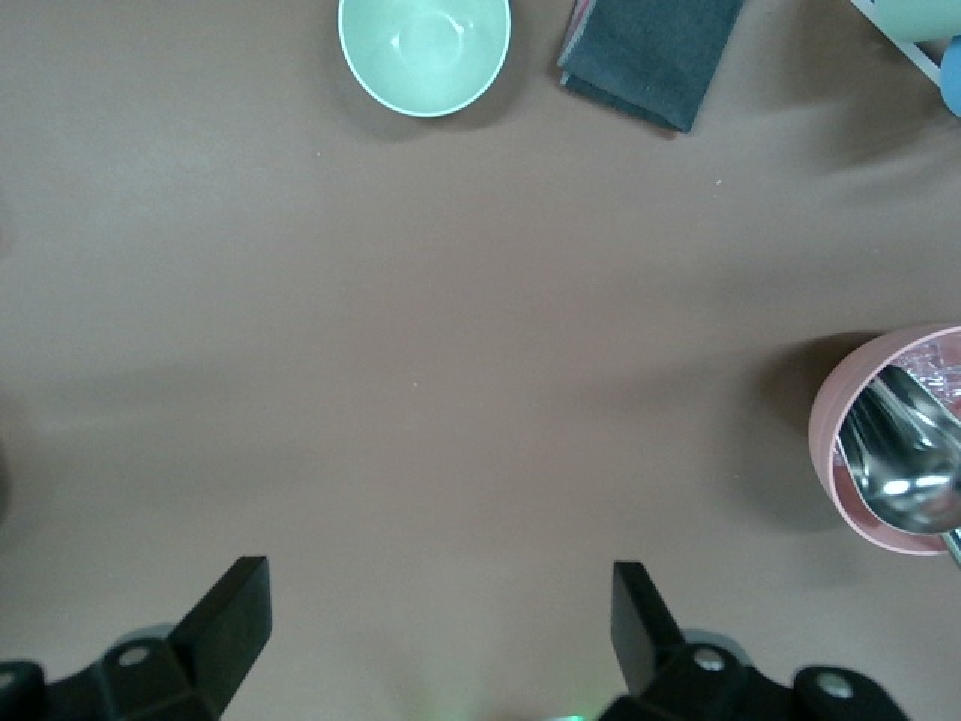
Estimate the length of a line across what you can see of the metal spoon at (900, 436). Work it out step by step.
Real size ≈ 13.1 cm
Edges: (900, 368), (900, 529)
Size in pixels = 529 − 368 = 161 px
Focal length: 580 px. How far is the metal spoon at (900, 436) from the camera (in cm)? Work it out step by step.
Distance = focal length × real size ÷ size in pixels = 580 × 13.1 ÷ 161 = 47.2 cm
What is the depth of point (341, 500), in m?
0.557
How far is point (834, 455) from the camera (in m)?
0.491
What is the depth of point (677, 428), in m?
0.541
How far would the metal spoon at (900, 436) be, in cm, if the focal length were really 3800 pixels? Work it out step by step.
Distance = focal length × real size ÷ size in pixels = 3800 × 13.1 ÷ 161 = 309.2 cm
